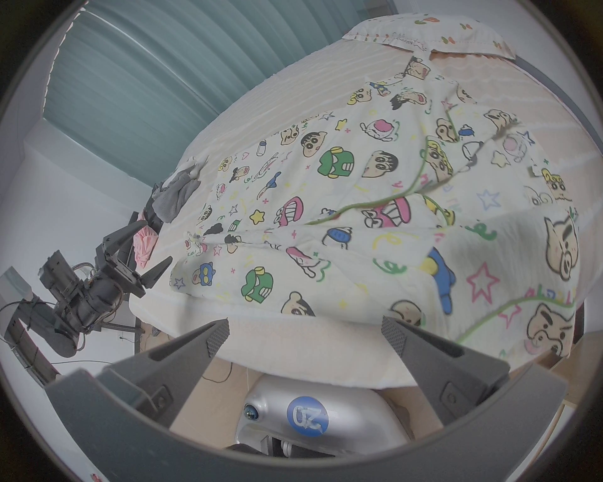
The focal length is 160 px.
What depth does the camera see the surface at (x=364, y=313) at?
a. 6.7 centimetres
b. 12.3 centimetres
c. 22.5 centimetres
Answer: b.
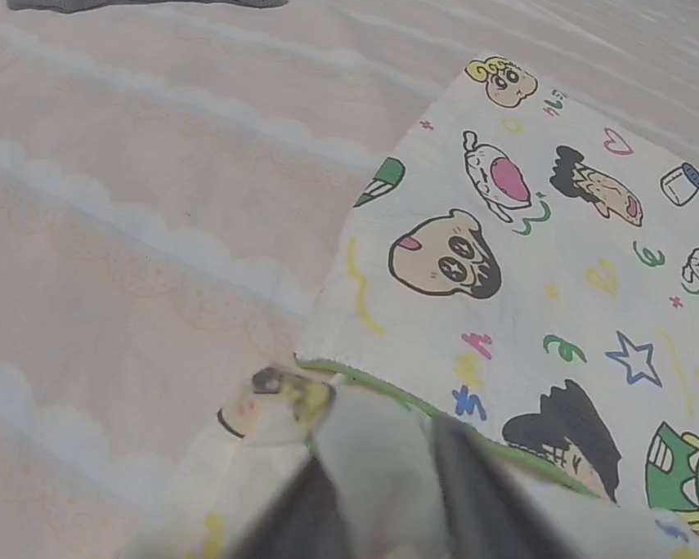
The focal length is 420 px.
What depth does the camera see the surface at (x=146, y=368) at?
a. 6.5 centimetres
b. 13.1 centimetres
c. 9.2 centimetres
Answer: b.
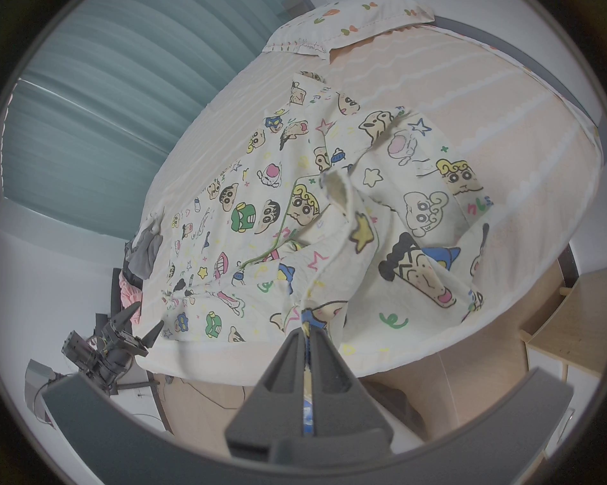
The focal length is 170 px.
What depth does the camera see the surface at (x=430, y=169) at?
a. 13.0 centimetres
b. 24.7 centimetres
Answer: a.
